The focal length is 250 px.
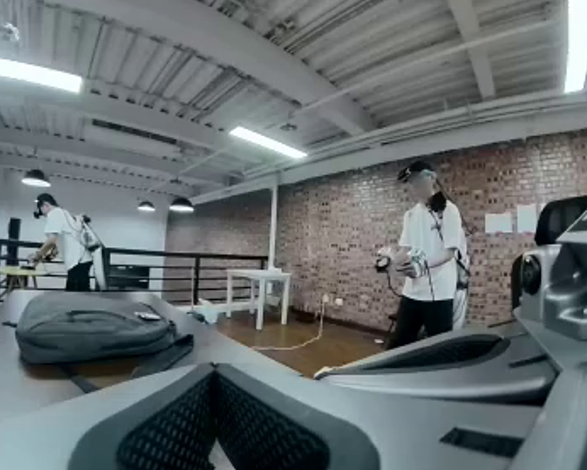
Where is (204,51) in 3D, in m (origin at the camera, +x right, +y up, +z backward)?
(-0.673, 1.608, -1.823)

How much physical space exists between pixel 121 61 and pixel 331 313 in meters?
4.676

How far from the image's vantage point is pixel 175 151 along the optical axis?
13.399 ft

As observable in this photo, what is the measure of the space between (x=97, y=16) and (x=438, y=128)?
4.252 metres

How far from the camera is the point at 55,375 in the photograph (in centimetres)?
35.9

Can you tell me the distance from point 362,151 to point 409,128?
0.910 m

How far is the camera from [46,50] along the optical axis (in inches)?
58.01

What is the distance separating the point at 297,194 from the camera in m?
5.023

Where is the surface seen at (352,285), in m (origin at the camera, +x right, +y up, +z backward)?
(0.943, -0.800, -4.157)

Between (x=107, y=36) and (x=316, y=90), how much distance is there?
2.306 metres

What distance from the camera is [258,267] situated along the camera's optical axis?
17.448 feet

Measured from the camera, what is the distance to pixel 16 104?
2079 mm

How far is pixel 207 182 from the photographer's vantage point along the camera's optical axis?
5.926 m

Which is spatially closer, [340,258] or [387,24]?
[387,24]

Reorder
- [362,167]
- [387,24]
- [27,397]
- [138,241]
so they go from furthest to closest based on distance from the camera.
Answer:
[138,241]
[362,167]
[387,24]
[27,397]

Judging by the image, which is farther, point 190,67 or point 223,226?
point 223,226

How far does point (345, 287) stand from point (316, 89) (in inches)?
115.75

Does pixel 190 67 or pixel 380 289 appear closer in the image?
pixel 190 67

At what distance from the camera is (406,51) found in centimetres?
238.2

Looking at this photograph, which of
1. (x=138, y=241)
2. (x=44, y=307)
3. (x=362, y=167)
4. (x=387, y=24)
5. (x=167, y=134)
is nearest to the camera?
(x=44, y=307)

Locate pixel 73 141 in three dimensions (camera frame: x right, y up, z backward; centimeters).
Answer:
(-419.4, 191.8, -358.8)

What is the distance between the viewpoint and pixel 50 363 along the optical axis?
0.388m

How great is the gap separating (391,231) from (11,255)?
577.6cm
